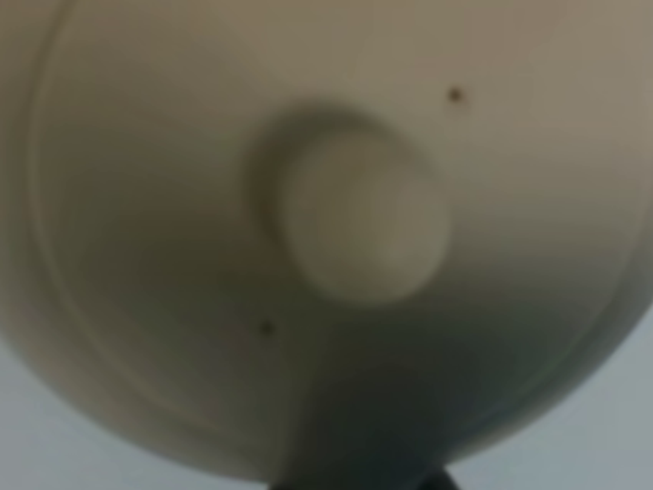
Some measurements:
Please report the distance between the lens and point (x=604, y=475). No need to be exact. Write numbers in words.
Thirty-nine centimetres.
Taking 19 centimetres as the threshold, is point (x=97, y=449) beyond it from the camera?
Yep.
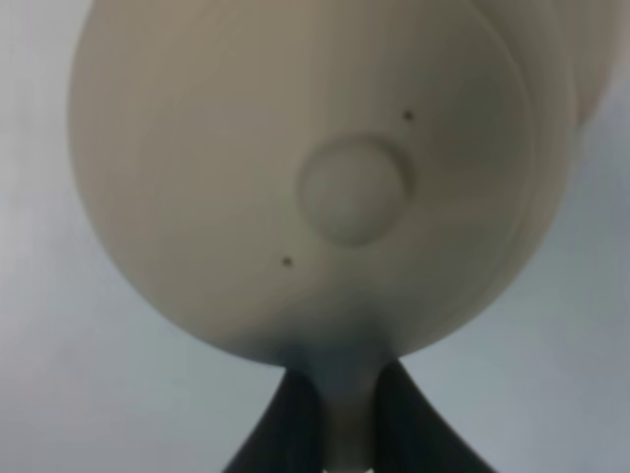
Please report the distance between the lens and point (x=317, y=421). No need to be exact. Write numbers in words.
Ten centimetres.
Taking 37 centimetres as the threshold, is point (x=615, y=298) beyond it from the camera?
Nope.
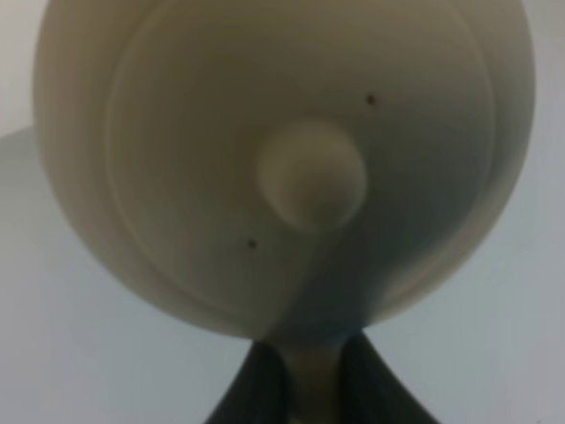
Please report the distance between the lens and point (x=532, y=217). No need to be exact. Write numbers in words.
Thirty-seven centimetres.
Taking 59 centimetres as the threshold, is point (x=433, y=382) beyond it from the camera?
Nope.
